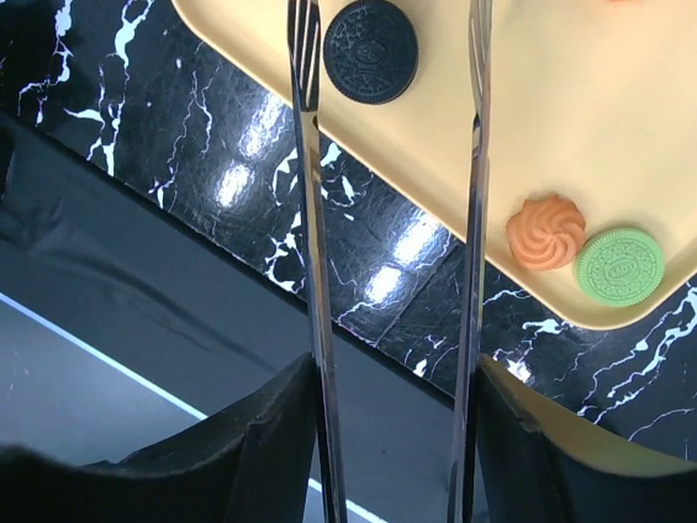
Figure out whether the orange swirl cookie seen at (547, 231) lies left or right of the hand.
Going by the photo, right.
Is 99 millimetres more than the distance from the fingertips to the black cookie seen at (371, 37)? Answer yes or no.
no
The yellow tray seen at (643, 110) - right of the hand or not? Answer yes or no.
yes
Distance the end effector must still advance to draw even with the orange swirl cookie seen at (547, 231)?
About 109 millimetres, forward only.
